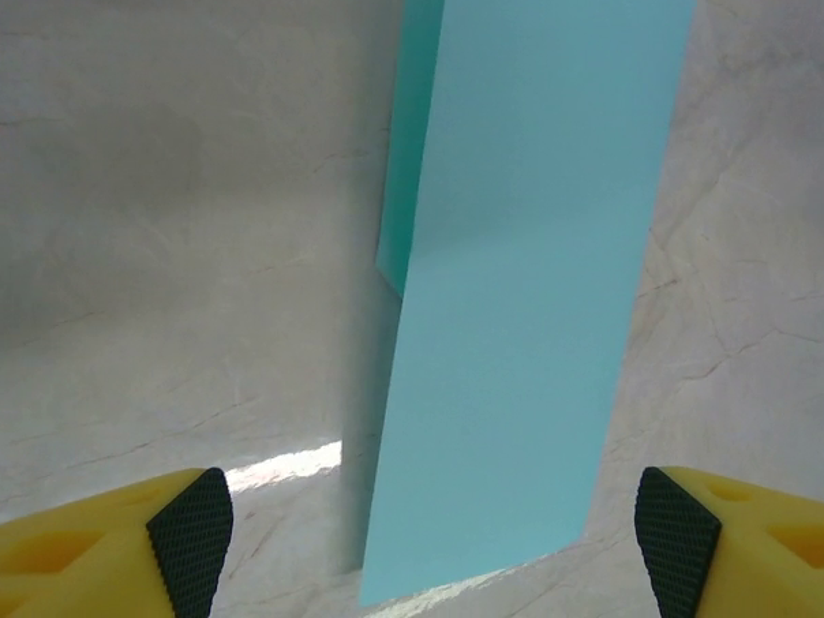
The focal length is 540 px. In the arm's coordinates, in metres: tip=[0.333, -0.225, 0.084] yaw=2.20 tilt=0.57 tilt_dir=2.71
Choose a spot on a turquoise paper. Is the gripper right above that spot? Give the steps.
Turquoise paper: pixel (561, 55)
Where the gripper would land: (316, 383)
Error right in the image ≈ 0.069 m
Error up in the image ≈ 0.090 m
Image right, in the arm's axes = (cos(yaw), sin(yaw)) = (cos(2.20), sin(2.20)) = (-0.589, 0.808)
Image up, in the arm's axes = (-sin(yaw), cos(yaw)) = (-0.808, -0.589)
Move = error right × image right + error up × image up = 0.069 × (-0.589, 0.808) + 0.090 × (-0.808, -0.589) = (-0.113, 0.003) m
Goal = tip + move = (0.333, -0.225) + (-0.113, 0.003) = (0.220, -0.222) m
Distance to move = √((-0.113)² + 0.003²) = 0.113 m
Lined up (within 0.02 m)? 0.113 ≥ 0.02, so no
